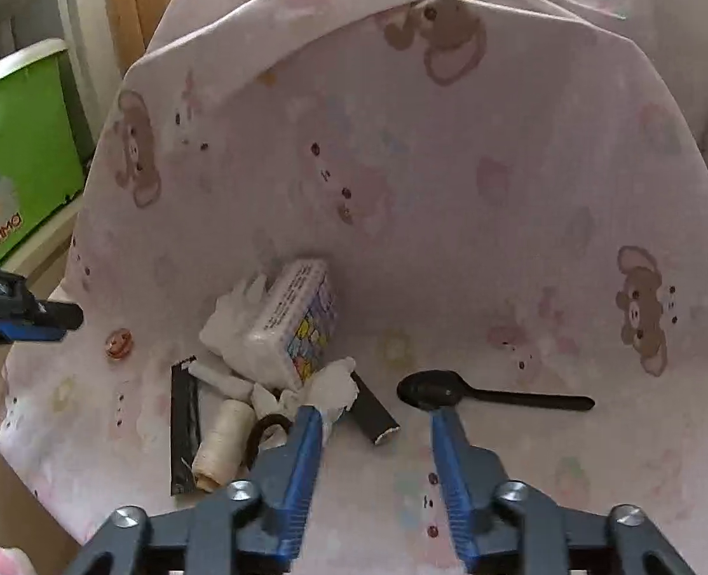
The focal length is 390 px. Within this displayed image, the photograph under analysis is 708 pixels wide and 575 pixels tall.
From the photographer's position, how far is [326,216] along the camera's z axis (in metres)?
0.225

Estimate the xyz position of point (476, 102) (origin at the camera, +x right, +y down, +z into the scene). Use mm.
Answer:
(55, -87, 161)

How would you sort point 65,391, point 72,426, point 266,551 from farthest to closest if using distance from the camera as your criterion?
point 65,391, point 72,426, point 266,551

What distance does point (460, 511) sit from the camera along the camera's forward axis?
7.2 cm

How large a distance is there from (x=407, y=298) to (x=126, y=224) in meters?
0.240

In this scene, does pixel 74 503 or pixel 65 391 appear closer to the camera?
pixel 74 503

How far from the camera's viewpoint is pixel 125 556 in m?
0.053

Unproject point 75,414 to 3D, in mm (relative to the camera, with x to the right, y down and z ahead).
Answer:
(-211, 89, 227)

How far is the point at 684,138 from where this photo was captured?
5.98 inches

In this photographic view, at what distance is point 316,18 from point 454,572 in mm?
265

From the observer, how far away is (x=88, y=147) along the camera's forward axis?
547 mm

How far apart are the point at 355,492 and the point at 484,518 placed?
0.405ft

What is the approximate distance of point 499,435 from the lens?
0.188 metres

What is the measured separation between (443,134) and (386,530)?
0.191 meters

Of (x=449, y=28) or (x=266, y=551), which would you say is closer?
(x=266, y=551)

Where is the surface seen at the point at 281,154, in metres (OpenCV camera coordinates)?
(-0.041, -0.076, 0.211)

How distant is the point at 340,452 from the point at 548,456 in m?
0.112

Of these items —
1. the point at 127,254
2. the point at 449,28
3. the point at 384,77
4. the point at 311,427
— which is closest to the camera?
the point at 311,427

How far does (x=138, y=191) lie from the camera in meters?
0.282

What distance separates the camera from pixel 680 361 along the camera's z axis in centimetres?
19.8

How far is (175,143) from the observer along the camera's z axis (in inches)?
8.84

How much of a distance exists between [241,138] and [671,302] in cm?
29.7

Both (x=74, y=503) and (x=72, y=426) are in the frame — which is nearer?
(x=74, y=503)
